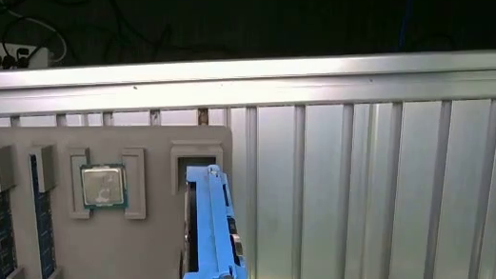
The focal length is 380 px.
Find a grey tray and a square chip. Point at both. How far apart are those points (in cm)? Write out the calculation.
Grey tray: at (136, 263), depth ~ 33.3 cm
Square chip: at (104, 187), depth ~ 30.6 cm
Gap across the image ~ 7.2 cm
Depth gap = 33.3 - 30.6 = 2.7 cm
Total distance = sqrt(gap across the image**2 + depth gap**2) = sqrt(7.2**2 + 2.7**2) = 7.7 cm
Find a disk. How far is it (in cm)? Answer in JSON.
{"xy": [211, 244], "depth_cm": 16.2}
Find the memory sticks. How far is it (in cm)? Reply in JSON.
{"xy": [0, 225], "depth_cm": 31.0}
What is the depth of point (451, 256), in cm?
33.5
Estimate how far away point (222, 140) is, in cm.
31.2
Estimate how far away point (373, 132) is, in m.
0.312
